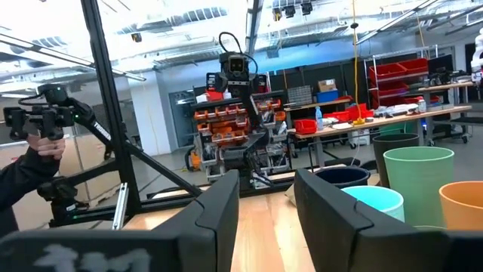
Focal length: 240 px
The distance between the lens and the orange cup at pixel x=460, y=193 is 0.280 metres.
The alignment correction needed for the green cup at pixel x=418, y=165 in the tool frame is 0.229 metres right and 0.095 metres down.
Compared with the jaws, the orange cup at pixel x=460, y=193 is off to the right.
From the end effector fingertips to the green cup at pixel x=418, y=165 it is 0.318 metres.
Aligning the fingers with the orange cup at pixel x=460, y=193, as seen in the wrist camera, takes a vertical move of 0.104 metres down.
